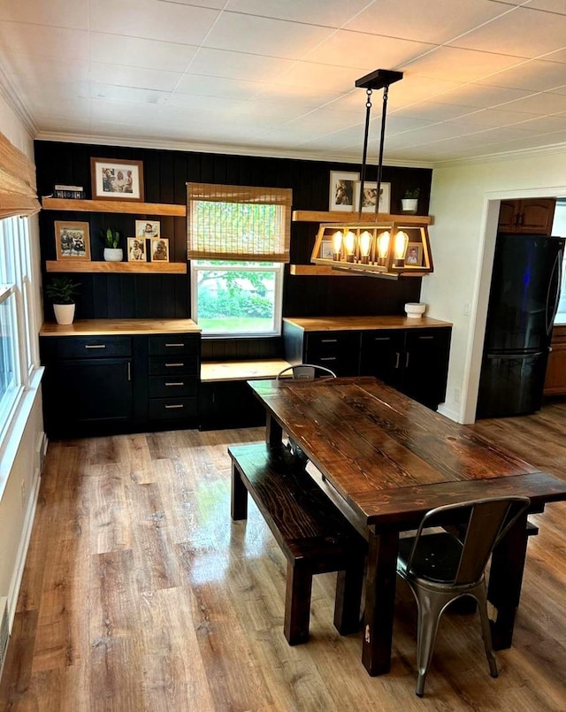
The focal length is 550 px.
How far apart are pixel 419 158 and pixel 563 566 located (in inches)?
143

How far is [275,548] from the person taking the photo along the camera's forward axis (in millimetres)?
3045

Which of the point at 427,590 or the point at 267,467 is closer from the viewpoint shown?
the point at 427,590

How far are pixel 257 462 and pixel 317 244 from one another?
144 centimetres

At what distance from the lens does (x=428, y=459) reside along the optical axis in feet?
7.95

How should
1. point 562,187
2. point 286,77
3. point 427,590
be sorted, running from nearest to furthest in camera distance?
point 427,590, point 286,77, point 562,187

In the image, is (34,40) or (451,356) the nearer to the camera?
(34,40)

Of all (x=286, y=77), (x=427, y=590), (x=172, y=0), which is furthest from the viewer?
(x=286, y=77)

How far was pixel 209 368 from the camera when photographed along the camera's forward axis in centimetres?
498

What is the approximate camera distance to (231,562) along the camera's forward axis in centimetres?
289

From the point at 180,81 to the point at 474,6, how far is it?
1505mm

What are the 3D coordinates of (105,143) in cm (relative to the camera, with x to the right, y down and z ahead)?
(-147, -176, 453)

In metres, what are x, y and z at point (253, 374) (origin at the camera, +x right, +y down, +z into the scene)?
(-0.26, 0.16, 4.80)

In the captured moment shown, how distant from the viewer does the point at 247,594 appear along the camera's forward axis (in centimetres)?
264

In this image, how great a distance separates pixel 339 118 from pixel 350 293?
7.77 ft

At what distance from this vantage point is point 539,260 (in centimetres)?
511

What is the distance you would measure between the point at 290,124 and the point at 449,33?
6.07ft

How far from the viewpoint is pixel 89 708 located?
6.45ft

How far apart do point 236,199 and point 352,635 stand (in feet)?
12.3

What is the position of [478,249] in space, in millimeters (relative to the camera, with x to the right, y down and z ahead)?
(1765, -961, 4934)

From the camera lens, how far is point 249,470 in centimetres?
301

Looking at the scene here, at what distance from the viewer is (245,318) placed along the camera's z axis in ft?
17.5

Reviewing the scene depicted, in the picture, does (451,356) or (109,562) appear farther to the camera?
(451,356)
